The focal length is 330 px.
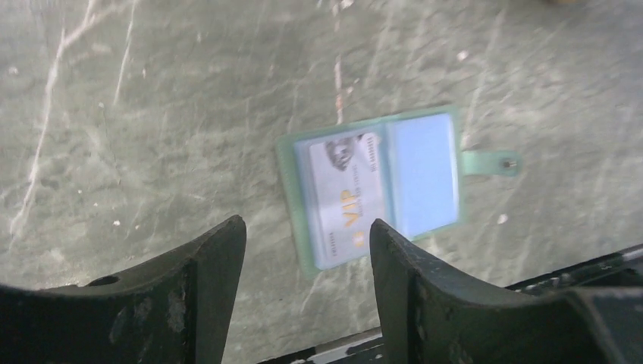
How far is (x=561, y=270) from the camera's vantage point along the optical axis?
0.367 metres

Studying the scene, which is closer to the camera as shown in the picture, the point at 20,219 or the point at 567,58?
the point at 20,219

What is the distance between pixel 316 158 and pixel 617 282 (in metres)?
0.425

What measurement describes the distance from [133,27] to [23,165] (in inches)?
3.76

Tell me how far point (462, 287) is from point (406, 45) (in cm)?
22.4

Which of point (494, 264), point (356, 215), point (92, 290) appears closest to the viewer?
point (92, 290)

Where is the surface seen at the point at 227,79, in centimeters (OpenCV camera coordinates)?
(-5.9, -6.6, 20.7)

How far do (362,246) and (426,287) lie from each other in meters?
0.174

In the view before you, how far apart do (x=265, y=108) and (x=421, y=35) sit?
140 millimetres

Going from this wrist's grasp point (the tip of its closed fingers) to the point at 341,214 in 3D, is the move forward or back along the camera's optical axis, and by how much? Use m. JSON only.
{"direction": "forward", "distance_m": 0.085}

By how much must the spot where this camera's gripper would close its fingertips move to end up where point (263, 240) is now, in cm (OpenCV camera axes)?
(-3.4, 2.2, 7.9)

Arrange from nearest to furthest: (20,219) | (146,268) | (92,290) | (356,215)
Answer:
(92,290)
(146,268)
(20,219)
(356,215)

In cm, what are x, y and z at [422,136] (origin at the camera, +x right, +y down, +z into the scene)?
(8.0, -3.7, 25.7)

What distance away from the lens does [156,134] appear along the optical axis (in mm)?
195

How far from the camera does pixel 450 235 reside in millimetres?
295

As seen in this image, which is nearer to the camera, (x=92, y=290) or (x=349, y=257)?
(x=92, y=290)

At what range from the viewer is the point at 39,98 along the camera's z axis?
0.563ft

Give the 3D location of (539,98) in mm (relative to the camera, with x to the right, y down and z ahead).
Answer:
(215, -84, 318)

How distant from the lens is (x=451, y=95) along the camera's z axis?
276 millimetres

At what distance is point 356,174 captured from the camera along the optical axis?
0.772 ft

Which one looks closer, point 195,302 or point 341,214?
point 195,302

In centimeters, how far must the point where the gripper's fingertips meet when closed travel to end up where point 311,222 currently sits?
7.8

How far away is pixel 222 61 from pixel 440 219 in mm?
207

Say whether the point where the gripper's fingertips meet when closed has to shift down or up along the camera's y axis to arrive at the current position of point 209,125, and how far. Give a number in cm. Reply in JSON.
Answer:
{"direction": "up", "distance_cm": 5.4}

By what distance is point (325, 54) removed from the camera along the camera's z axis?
0.229 meters

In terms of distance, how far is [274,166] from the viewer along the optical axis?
0.225 m

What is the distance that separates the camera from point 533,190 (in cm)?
33.1
